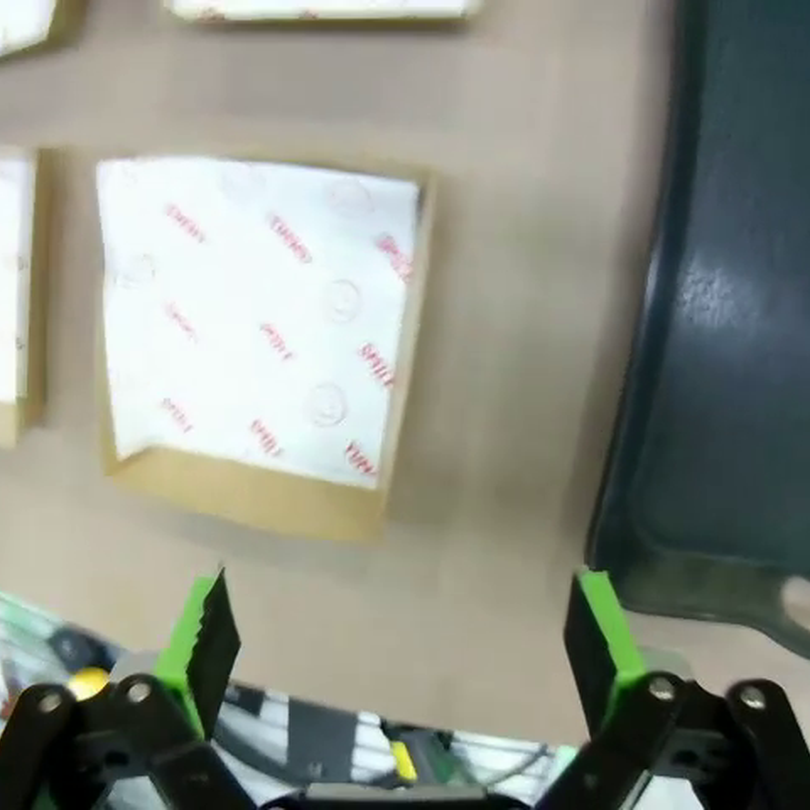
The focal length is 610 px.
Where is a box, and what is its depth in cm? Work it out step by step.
Position in the image: (264, 282)
Edge pixels: (246, 521), (268, 157)
Size in pixels = √((268 − 246)² + (521 − 157)²) = 365 px
Physical size ≈ 15.0 cm
Distance = focal length × physical size ÷ size in pixels = 610 × 15.0 ÷ 365 = 25.1 cm
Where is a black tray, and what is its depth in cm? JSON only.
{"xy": [766, 463], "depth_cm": 22.2}
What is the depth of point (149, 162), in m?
0.221
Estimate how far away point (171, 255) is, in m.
0.244
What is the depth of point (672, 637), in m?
0.259
